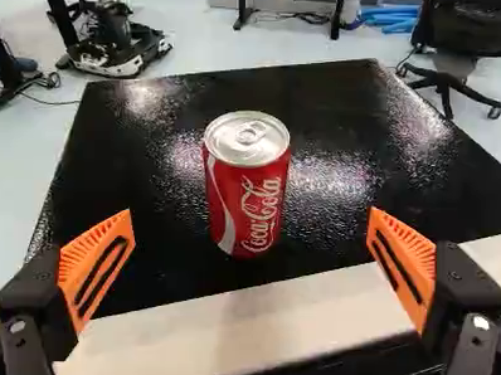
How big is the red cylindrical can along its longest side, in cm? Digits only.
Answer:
11.2
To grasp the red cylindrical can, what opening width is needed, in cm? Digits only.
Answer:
5.1
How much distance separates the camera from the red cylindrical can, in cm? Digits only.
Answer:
18.3
